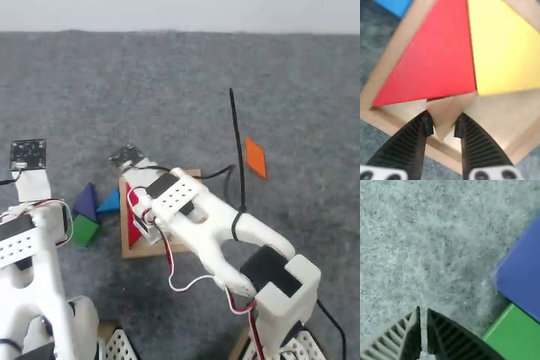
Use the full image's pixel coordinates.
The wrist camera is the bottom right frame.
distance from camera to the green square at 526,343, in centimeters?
Roughly 13.7 cm from the viewpoint.
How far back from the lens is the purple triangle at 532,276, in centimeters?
I'd say 13.8 cm.
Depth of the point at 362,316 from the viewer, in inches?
I'd estimate 6.1 in.
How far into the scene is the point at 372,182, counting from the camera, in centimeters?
That's 15.6 cm.
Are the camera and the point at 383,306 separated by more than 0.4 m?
no
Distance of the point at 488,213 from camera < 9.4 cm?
no
